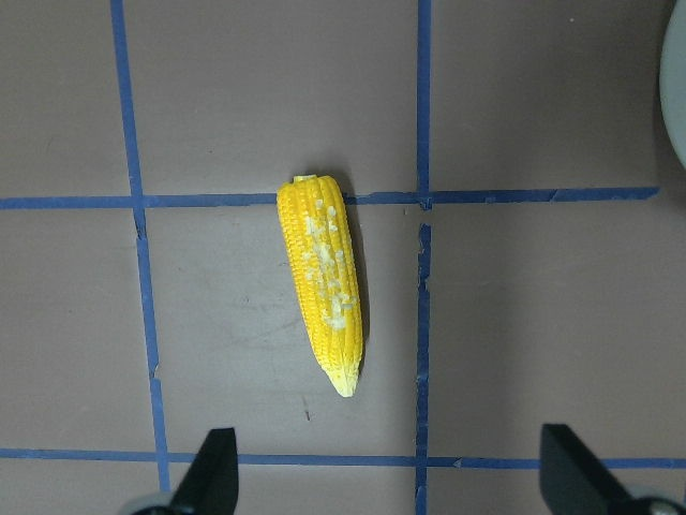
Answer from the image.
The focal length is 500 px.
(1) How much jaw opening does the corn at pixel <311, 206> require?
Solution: roughly 0.047 m
